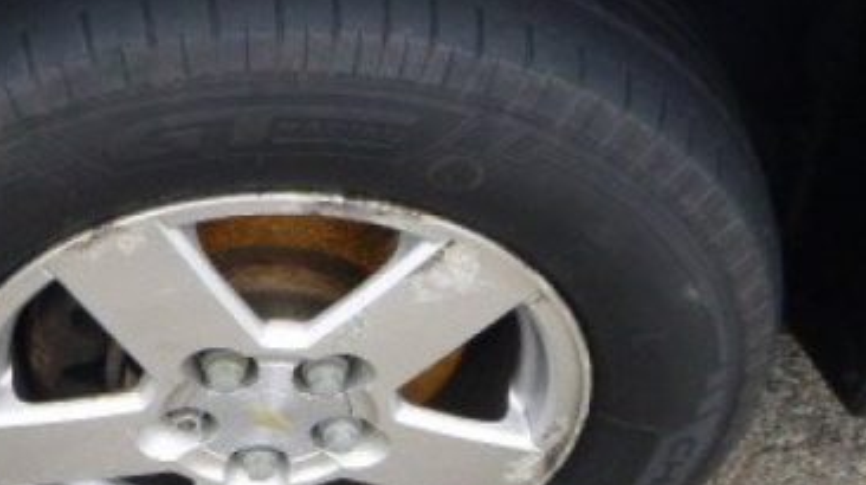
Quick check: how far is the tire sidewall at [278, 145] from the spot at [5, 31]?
Close to 0.19 m.
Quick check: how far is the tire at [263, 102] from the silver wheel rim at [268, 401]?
Close to 0.29 m.
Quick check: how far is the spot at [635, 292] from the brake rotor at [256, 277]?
Close to 0.27 m.
